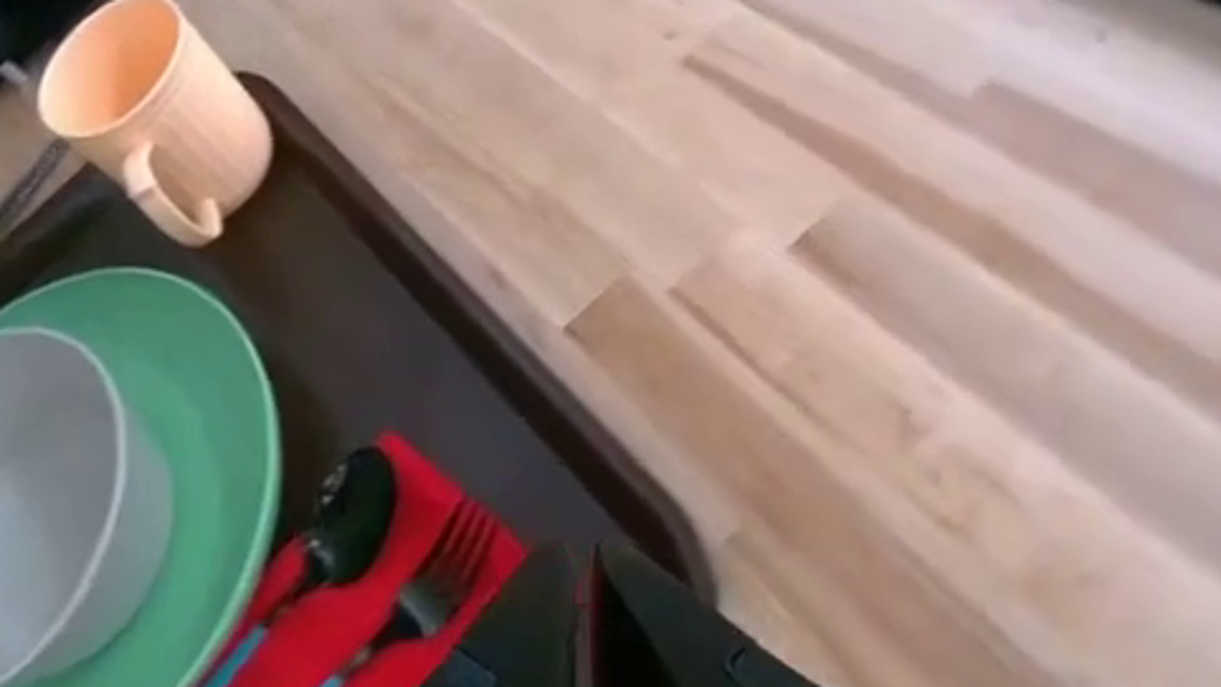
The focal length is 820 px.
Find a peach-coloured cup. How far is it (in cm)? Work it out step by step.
Pixel: (153, 110)
Edges: (107, 174), (216, 54)
Size in the image = sqrt((216 - 107)^2 + (174 - 54)^2) = 162 px
Actual size ≈ 8.0 cm
Distance from the camera = focal length * actual size / size in the image = 820 * 8.0 / 162 = 40.5 cm
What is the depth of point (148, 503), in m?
0.352
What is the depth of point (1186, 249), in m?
0.294
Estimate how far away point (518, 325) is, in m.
0.377
